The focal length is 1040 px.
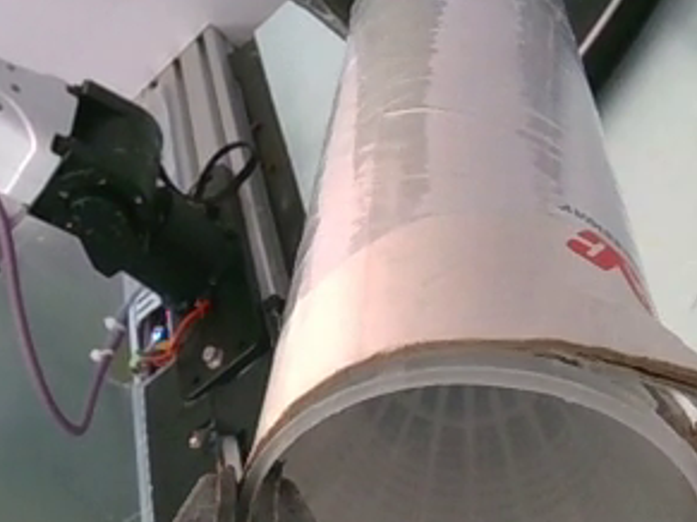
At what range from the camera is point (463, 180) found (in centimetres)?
17.9

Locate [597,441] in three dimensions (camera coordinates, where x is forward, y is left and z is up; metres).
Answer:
(0.167, -0.039, -0.029)

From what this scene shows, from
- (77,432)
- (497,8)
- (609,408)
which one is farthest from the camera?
(77,432)

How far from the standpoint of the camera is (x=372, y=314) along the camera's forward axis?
0.487ft

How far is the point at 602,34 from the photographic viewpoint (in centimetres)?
54.9

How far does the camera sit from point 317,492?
0.16 meters

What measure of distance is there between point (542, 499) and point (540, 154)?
0.06 meters

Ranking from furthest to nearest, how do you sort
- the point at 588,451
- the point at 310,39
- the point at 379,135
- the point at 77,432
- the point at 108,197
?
the point at 310,39 → the point at 77,432 → the point at 108,197 → the point at 379,135 → the point at 588,451

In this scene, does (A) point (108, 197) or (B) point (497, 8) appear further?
(A) point (108, 197)

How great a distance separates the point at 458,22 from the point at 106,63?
74.0 cm

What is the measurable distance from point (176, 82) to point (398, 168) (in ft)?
2.50

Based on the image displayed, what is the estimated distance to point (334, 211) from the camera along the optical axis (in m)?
0.19

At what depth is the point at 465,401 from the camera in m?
0.18

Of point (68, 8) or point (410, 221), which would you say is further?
point (68, 8)

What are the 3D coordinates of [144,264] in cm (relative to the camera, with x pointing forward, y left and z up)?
(65.5, 13.1, -0.3)

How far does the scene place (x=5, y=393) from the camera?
0.82 metres

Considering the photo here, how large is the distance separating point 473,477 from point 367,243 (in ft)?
0.14

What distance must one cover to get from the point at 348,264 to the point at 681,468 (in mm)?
58

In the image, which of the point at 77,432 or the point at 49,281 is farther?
the point at 49,281

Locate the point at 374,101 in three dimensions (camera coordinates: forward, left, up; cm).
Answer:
(22.3, -0.5, 3.3)

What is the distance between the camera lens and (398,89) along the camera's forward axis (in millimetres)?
223

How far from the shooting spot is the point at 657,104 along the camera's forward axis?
53.2cm

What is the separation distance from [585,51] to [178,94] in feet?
1.45
